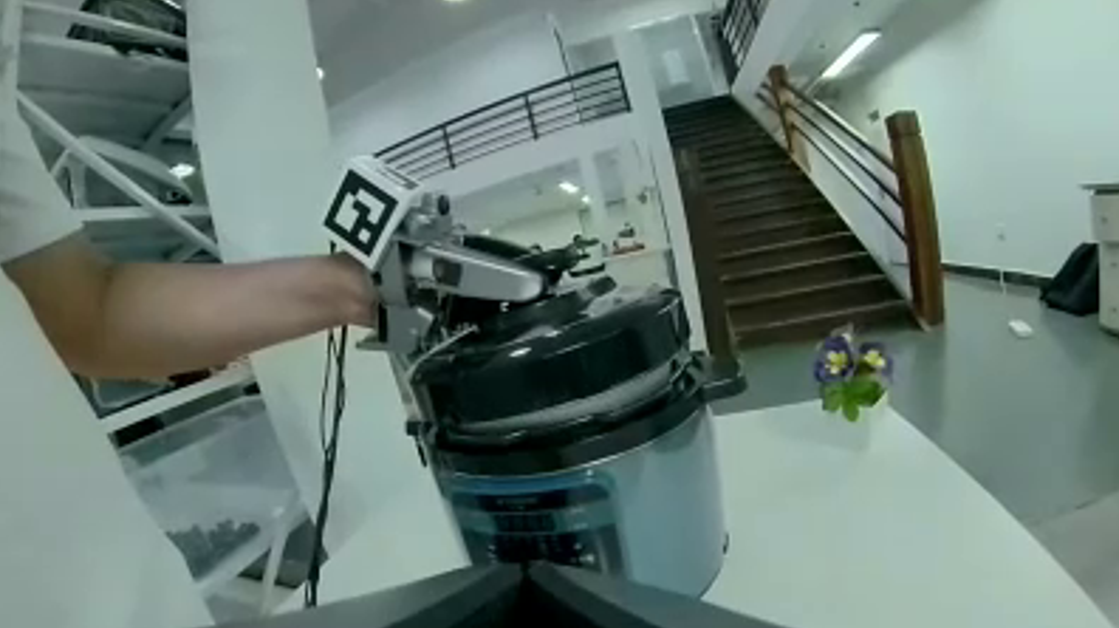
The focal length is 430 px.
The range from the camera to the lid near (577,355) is 0.26 m.
